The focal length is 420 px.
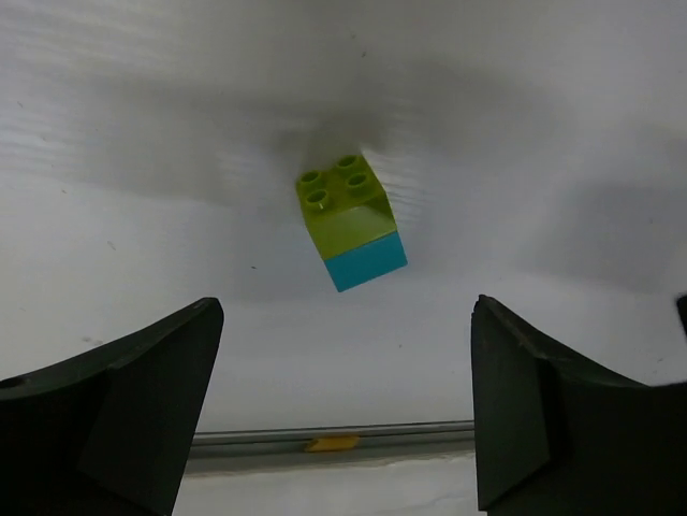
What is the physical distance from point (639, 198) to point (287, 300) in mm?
192

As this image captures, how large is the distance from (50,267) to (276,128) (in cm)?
11.0

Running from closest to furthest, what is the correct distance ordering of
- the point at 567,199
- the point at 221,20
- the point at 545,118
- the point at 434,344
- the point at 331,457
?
the point at 221,20
the point at 545,118
the point at 567,199
the point at 434,344
the point at 331,457

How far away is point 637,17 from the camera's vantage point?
0.159m

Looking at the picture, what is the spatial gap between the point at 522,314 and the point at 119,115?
238 mm

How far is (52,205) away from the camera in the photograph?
0.514 feet

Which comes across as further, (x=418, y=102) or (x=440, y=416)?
(x=440, y=416)

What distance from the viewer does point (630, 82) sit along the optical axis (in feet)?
0.576

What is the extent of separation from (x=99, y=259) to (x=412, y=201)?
0.137 meters

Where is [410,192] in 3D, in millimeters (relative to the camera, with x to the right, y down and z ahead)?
(30, -31, 188)

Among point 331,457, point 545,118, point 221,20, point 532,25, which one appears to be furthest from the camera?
point 331,457

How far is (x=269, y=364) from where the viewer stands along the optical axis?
24.2 cm

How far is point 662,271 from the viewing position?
0.266 meters

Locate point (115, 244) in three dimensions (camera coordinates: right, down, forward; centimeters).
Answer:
(-9.4, -0.7, 17.2)

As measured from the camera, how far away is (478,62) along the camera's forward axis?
15.7 cm

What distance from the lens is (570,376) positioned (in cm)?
7.1

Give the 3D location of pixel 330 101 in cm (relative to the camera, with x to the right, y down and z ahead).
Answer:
(-0.5, -5.9, 15.5)

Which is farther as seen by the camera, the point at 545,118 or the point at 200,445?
the point at 200,445

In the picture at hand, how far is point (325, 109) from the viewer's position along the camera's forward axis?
15.6 centimetres

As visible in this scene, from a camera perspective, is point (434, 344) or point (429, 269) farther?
point (434, 344)

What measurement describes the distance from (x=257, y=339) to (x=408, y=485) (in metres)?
0.247

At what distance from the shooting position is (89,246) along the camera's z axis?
0.559ft

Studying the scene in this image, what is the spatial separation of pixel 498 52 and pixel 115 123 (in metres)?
0.140
